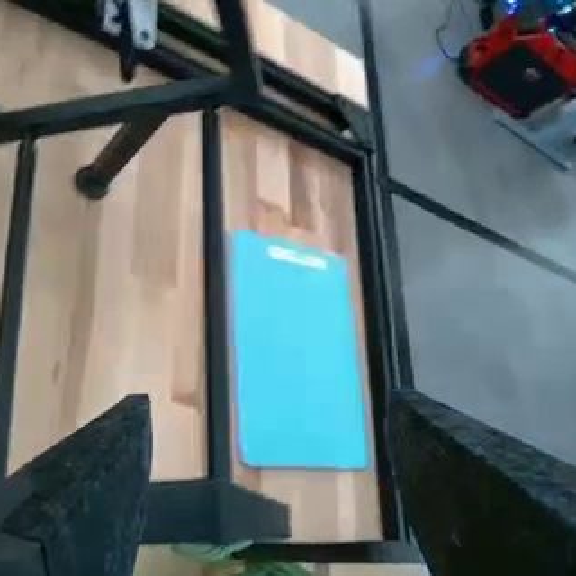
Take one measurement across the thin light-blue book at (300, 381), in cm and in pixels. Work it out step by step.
True span: about 22.1 cm
Edge pixels: (294, 243), (304, 466)
Span in the image = sqrt((304 - 294)^2 + (466 - 243)^2) = 223 px
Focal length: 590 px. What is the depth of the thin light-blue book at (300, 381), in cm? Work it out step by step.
Depth = focal length * true span / span in the image = 590 * 22.1 / 223 = 58.5 cm
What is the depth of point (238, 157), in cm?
59.0
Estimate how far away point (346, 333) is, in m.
0.600
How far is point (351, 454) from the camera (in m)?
0.553
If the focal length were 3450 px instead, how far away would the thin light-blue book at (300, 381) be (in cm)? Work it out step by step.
Depth = focal length * true span / span in the image = 3450 * 22.1 / 223 = 341.9 cm
